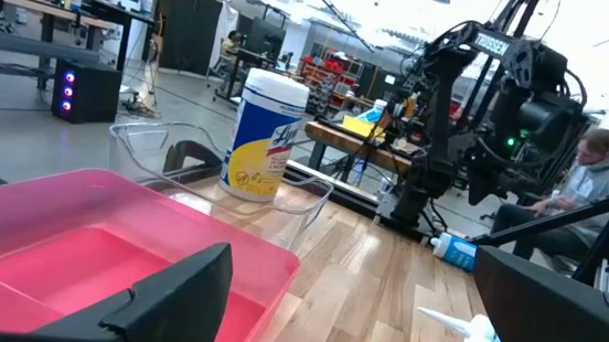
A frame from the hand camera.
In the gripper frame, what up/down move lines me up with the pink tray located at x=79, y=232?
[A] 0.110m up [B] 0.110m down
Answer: [B] 0.110m down
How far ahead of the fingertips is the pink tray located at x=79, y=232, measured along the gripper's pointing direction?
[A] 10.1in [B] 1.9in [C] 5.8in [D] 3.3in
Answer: [A] 10.1in
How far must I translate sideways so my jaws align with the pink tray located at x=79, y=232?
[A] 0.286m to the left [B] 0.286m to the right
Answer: [A] 0.286m to the left
